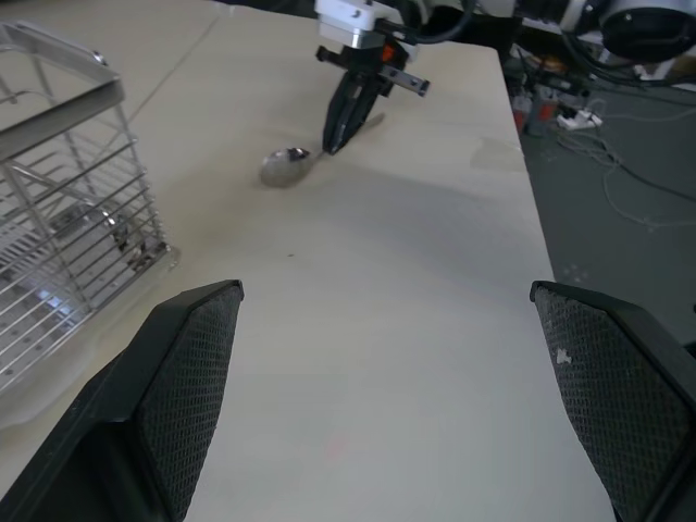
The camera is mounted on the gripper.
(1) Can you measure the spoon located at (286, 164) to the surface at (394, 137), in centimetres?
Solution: 11.7cm
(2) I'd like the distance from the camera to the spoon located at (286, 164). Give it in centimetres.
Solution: 37.6cm
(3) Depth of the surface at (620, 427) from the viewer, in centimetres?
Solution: 7.1cm
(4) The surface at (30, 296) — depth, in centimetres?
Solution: 26.2cm
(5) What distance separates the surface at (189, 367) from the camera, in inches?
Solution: 2.8in
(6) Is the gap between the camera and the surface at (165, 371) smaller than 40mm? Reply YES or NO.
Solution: NO
